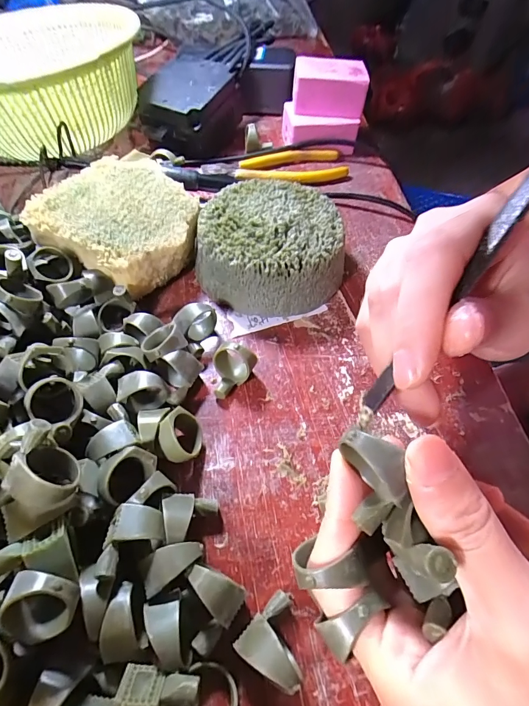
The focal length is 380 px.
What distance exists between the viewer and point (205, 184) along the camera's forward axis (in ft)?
1.081

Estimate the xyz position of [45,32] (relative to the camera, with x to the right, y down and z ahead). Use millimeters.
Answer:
(-227, -332, 392)

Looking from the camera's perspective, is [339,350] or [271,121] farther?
[271,121]

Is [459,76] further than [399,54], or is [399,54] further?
[399,54]

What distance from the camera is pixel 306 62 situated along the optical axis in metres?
0.355

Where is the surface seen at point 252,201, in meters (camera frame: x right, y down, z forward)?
(-0.008, -0.108, 0.270)

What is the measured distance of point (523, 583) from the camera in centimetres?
9.5

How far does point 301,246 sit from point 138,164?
153 millimetres

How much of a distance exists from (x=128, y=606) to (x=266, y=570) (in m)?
0.062

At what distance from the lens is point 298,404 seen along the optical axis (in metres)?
0.230

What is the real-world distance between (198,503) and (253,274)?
139 millimetres

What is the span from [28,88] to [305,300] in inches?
10.23

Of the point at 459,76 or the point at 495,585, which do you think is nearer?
the point at 495,585

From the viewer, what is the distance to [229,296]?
0.261 meters

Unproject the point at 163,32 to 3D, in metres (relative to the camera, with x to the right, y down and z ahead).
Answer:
(-0.138, -0.435, 0.514)

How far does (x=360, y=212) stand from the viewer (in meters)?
0.342

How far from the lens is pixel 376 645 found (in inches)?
4.51

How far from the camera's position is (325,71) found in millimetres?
354

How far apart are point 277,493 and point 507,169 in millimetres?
1990

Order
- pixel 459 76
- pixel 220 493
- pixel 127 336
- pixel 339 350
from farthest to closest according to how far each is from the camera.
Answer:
pixel 459 76
pixel 339 350
pixel 127 336
pixel 220 493

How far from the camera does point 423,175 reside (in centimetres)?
165.2

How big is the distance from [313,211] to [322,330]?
86mm

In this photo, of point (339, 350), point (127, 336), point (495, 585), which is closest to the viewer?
point (495, 585)
